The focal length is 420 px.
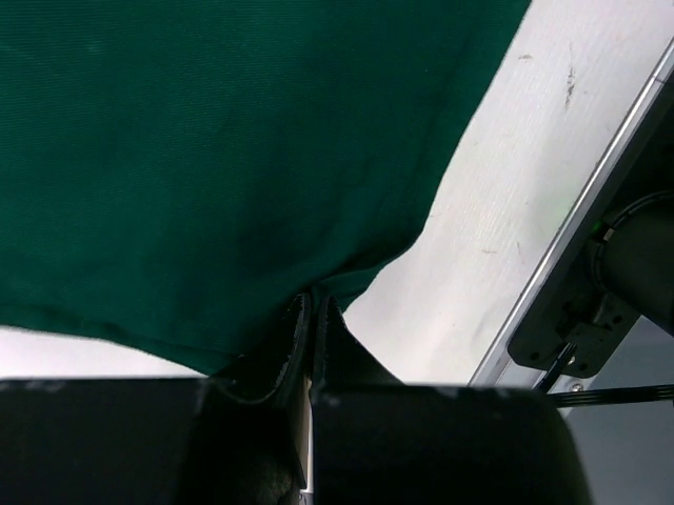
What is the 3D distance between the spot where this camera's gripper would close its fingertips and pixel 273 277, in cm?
6.2

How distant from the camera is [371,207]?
19.5cm

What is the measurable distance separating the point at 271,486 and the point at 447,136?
0.168 meters

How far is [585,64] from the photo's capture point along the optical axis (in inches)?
7.76

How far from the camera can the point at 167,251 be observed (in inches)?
7.46

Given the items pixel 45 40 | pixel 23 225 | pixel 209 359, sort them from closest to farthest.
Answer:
pixel 45 40 → pixel 23 225 → pixel 209 359

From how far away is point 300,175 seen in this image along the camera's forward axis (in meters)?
0.183

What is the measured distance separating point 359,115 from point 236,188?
0.201 feet

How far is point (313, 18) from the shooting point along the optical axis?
0.150 metres

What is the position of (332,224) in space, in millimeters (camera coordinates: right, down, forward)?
(-1, -15, 196)

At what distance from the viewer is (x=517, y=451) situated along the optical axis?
3.0 centimetres

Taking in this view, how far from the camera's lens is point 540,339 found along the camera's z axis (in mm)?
269

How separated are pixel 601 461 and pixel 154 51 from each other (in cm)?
41.4

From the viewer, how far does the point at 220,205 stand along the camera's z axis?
183 mm

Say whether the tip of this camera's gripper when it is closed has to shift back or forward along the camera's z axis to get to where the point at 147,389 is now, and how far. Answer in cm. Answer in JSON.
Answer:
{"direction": "back", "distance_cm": 11.6}

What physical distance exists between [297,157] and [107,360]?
174 mm

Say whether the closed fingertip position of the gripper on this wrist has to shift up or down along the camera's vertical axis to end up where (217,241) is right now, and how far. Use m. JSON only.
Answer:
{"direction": "up", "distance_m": 0.024}

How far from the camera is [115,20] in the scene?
0.143 meters

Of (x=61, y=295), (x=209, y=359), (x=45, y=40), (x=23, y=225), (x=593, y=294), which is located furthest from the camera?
(x=593, y=294)

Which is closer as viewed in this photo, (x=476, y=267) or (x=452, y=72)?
(x=452, y=72)

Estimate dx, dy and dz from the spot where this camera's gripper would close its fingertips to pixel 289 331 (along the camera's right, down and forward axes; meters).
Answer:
(-0.007, 0.002, -0.043)

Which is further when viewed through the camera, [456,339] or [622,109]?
[456,339]

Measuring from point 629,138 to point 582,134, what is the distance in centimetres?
2.8

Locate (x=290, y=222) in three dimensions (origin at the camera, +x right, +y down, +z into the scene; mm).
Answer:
(-21, -16, 193)

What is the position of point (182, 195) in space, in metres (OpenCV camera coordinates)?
(-0.065, -0.027, 0.177)

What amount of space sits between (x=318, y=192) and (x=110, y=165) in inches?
3.41

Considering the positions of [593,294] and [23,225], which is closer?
[23,225]
